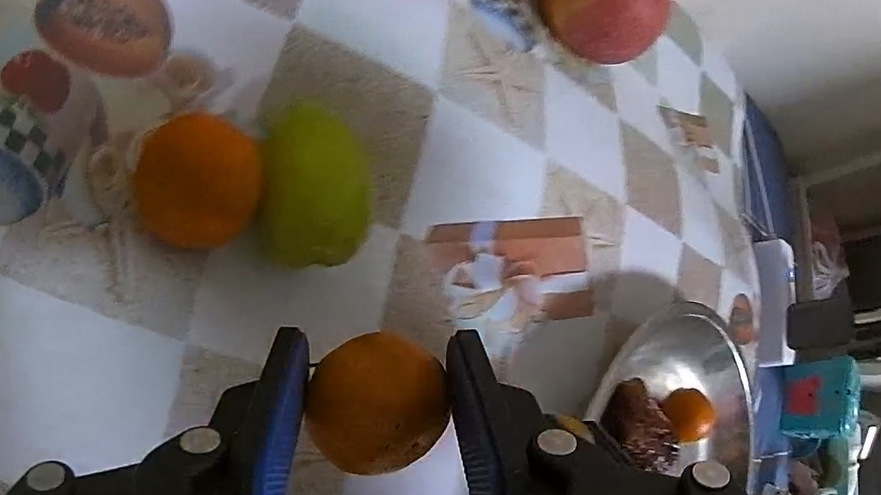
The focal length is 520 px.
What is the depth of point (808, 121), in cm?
47.8
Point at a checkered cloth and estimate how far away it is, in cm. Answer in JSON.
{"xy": [43, 329], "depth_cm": 13.1}
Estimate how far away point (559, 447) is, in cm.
7.2
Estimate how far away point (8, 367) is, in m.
0.12
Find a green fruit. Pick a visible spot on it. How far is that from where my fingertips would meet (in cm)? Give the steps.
Where the fingertips would meet: at (370, 340), depth ≈ 13.1 cm
Green fruit: at (317, 179), depth ≈ 15.0 cm
Forward = object depth − fingertip depth = 15.0 − 13.1 = 1.9 cm
Right of the fingertips ≈ -1.5 cm
Down from the fingertips ≈ -4.2 cm
Straight-line distance = √(forward² + right² + down²) = √(1.9² + (-1.5)² + (-4.2)²) = 4.8 cm
